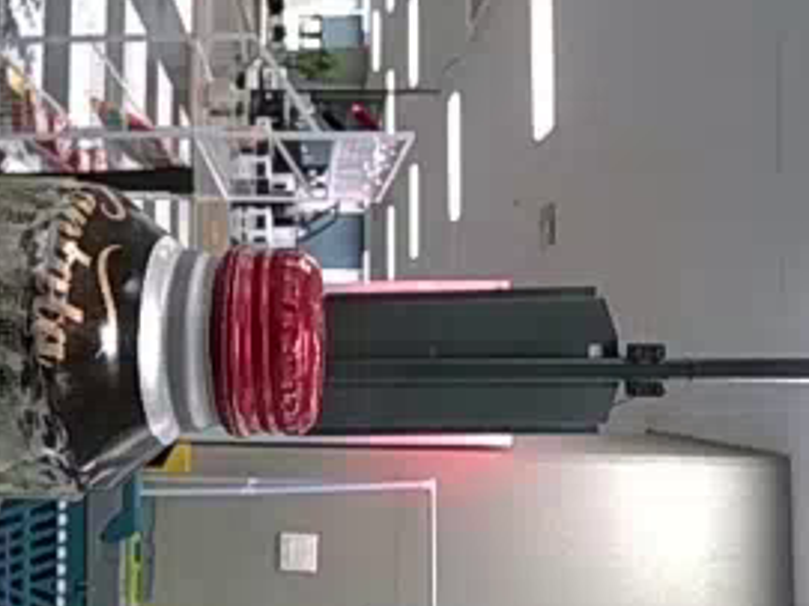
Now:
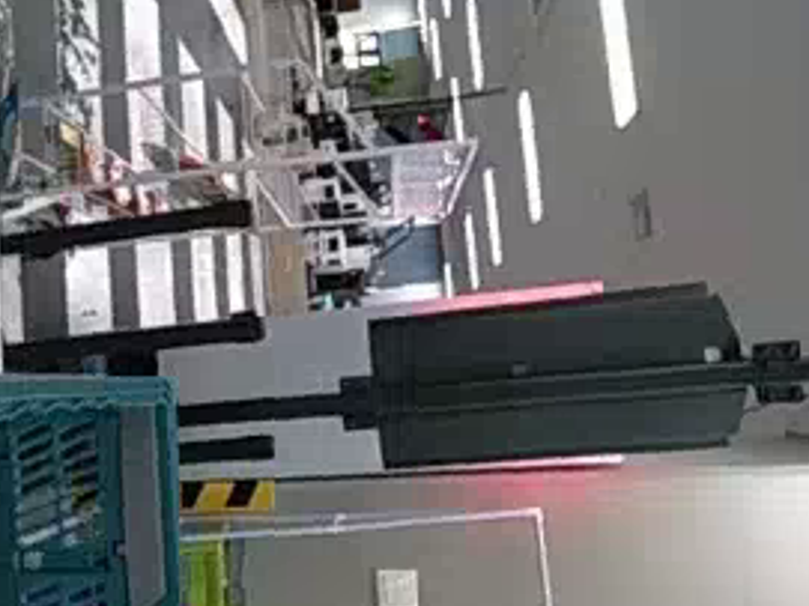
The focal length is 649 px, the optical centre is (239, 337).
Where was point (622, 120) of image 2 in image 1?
[539, 134]
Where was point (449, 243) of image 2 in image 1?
[370, 232]
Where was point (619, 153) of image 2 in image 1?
[534, 165]
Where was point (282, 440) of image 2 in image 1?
hidden
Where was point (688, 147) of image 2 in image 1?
[593, 165]
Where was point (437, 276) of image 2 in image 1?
[356, 263]
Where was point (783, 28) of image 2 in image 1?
[681, 68]
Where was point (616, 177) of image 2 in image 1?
[529, 186]
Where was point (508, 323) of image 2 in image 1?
[425, 308]
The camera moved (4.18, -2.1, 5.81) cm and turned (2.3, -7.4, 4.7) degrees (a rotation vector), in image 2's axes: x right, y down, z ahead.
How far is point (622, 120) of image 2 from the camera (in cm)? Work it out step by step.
Match in image 1: (539, 134)
Lens distortion: small
Corrected for the turn = (539, 134) rotated by (-2.3, 7.4, -4.7) degrees = (625, 120)
Shift in x = 625 - 622 = 3 px, too small to triangulate
Estimated depth ~ 386.7 cm
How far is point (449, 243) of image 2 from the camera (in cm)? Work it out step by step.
Match in image 1: (370, 232)
Lens distortion: small
Corrected for the turn = (370, 232) rotated by (-2.3, 7.4, -4.7) degrees = (451, 241)
Shift in x = 451 - 449 = 2 px, too small to triangulate
Estimated depth ~ 690.2 cm
